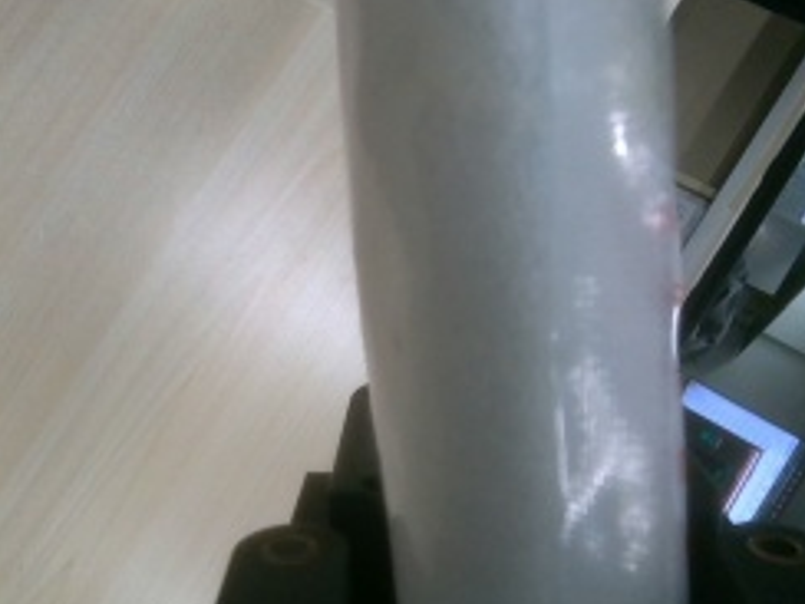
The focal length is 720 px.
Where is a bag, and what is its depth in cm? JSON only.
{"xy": [519, 371], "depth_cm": 6.2}
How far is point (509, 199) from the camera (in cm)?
6.0
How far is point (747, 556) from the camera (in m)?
0.072
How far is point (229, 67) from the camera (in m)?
0.237
